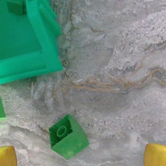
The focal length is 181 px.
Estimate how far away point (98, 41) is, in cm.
22.2
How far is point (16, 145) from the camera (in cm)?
23.4
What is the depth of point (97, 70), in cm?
21.8
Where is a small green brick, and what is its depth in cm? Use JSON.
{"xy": [69, 137], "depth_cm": 18.6}
